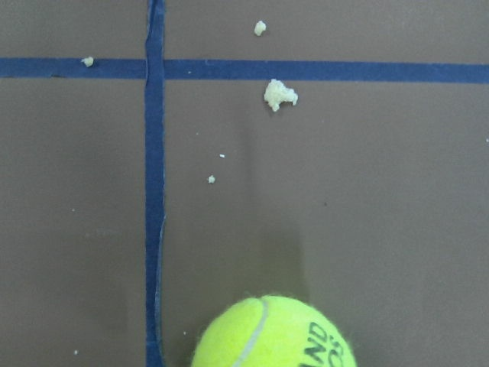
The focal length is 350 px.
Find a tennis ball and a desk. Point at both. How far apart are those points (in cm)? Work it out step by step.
Tennis ball: at (271, 336), depth ~ 13.1 cm
Desk: at (360, 198), depth ~ 18.2 cm
Gap in the image plane ~ 7.0 cm
Depth gap = 18.2 - 13.1 = 5.1 cm
Straight-line distance = sqrt(gap in the image plane**2 + depth gap**2) = sqrt(7.0**2 + 5.1**2) = 8.7 cm
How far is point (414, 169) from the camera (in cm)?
18.3
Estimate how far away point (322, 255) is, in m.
0.18
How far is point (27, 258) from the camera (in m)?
0.18
